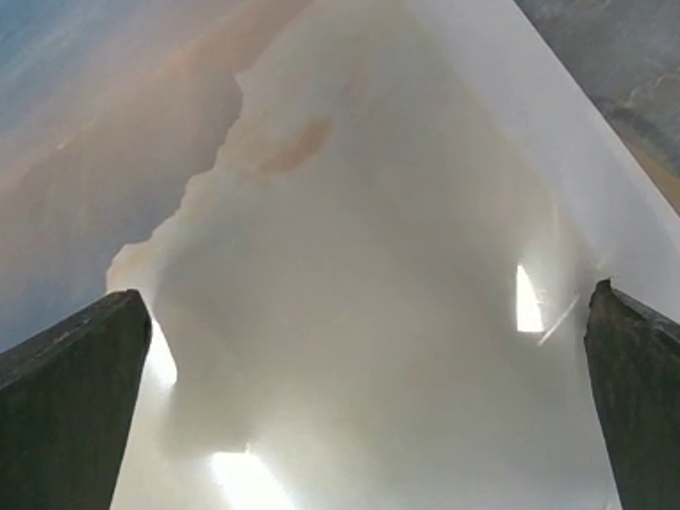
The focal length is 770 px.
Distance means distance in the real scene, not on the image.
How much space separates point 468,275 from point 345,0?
0.060 m

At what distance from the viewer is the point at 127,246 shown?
0.535ft

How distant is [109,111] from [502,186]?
8.1 cm

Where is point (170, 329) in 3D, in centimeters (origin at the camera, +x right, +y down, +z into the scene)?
(-3.5, 1.5, 16.4)

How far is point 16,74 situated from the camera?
16.1 cm

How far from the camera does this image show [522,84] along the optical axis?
148 mm

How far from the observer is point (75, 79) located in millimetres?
160

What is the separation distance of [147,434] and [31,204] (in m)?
0.055

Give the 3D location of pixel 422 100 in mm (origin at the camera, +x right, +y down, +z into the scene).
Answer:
(16, -31, 151)

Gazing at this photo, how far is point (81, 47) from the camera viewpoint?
0.159 meters

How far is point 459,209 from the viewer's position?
153 millimetres

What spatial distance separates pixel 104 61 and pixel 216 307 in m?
0.056

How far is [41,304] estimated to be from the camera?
0.549 feet

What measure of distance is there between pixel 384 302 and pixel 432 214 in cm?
2.0

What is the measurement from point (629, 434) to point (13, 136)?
133mm

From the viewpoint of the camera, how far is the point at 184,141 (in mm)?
158

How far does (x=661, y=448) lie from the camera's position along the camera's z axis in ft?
0.362

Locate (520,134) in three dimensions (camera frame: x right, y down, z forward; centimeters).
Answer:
(3.5, -2.4, 14.9)
